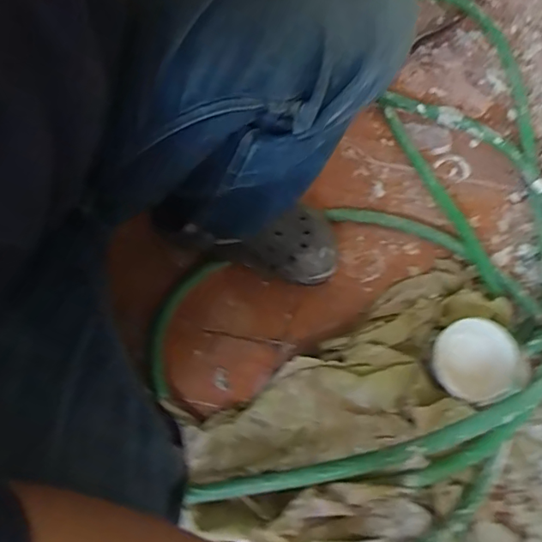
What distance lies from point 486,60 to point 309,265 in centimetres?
49.5

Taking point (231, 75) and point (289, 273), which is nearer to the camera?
point (231, 75)

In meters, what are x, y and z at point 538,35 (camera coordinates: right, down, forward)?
(0.454, -0.399, 0.837)

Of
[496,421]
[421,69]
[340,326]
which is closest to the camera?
[496,421]

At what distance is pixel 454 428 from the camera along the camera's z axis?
0.517m

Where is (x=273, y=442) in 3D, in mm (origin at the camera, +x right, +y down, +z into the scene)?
(3, 213, 625)

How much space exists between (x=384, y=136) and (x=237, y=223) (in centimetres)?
33.9

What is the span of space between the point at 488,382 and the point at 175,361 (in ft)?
1.293

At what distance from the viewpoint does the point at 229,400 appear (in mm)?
664

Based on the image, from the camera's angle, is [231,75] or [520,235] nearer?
[231,75]

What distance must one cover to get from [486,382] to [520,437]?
0.124 meters

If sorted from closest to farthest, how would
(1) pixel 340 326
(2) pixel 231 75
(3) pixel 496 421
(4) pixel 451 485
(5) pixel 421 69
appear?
(2) pixel 231 75, (3) pixel 496 421, (4) pixel 451 485, (1) pixel 340 326, (5) pixel 421 69

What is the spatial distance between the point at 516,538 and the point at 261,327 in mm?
420

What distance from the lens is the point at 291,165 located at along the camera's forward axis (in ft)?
1.400

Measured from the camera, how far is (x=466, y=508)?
58.0 cm

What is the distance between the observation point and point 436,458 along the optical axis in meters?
0.599

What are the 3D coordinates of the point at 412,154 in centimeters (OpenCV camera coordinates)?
(21.3, -17.4, 74.7)

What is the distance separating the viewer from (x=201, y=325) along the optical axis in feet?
2.297

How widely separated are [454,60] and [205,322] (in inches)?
23.14

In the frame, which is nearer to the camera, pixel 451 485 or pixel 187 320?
pixel 451 485

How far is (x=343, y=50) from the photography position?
0.997ft

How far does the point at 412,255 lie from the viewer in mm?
726

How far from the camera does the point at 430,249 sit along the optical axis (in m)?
0.723
